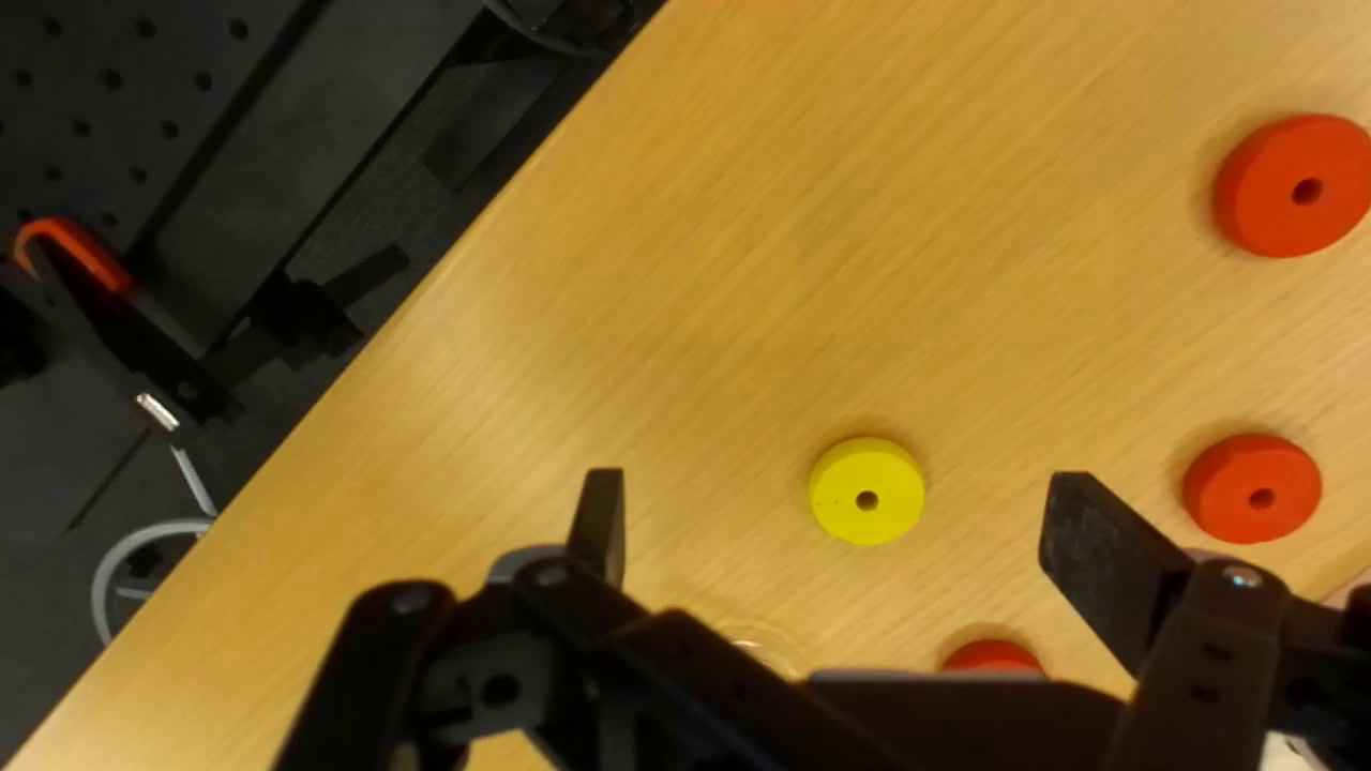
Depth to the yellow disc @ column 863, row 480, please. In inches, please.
It's roughly 10.0 in from the lens.
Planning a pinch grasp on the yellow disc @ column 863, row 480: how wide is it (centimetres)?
I'd put it at 3.7 cm.
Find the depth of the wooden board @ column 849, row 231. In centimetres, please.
22.7 cm or so.
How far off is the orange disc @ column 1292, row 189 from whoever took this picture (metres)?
Maybe 0.207 m.
